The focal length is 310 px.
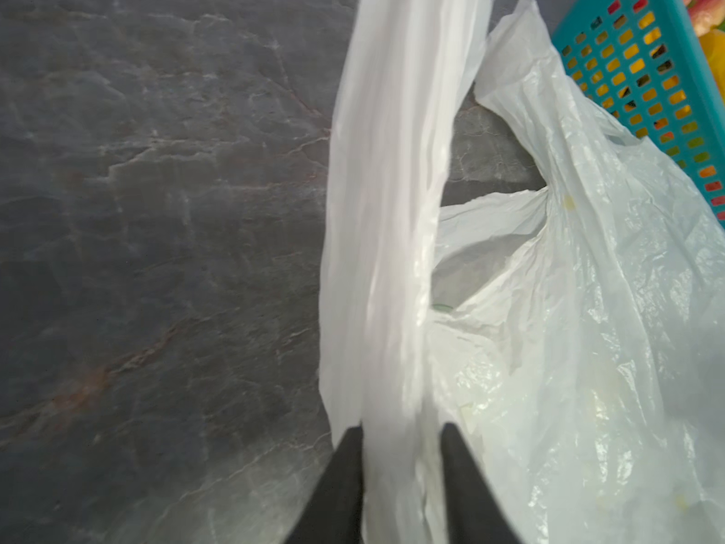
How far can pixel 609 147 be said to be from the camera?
20.1 cm

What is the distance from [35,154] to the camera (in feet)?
0.406

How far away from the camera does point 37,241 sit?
0.393ft

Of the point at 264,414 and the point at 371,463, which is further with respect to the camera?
the point at 264,414

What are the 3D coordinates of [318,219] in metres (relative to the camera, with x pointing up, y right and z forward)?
(0.025, -0.022, 0.162)

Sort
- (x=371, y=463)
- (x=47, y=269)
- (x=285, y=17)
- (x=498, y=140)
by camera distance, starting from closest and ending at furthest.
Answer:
1. (x=371, y=463)
2. (x=47, y=269)
3. (x=285, y=17)
4. (x=498, y=140)

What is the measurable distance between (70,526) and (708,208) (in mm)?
357

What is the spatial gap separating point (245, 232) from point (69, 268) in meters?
0.058

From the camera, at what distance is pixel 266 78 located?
6.47 inches

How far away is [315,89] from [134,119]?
3.37 inches

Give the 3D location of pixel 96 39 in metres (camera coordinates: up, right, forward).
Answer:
(0.089, -0.107, 0.138)

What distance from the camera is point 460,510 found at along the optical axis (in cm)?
6.0

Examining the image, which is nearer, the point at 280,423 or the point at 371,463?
the point at 371,463

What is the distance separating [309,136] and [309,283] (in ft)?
0.242

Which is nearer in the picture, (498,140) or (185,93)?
(185,93)

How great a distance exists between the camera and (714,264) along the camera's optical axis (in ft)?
0.607

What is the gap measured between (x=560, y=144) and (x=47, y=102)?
26.6 centimetres

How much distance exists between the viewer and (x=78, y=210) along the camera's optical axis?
0.412 feet

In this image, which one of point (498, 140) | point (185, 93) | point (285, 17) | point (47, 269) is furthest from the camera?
point (498, 140)

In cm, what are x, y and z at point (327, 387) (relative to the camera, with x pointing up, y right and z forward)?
(-5.0, -1.6, 14.7)

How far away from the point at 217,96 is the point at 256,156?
3.1 centimetres

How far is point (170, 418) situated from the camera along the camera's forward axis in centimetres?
12.5

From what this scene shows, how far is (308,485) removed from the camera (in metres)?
0.138
